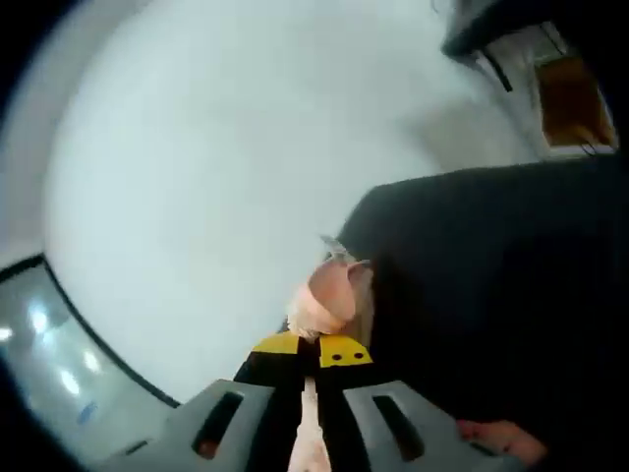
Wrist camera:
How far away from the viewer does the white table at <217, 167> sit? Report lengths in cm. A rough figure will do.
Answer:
About 47 cm.
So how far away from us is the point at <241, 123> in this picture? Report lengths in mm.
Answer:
The point at <241, 123> sits about 452 mm away.
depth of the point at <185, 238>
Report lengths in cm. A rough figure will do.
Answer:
It's about 49 cm away.
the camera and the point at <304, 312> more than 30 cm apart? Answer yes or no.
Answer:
No
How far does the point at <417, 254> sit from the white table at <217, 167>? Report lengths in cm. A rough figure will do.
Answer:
Straight line: 49 cm.
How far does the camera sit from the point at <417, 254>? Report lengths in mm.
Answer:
Roughly 178 mm from the viewpoint.
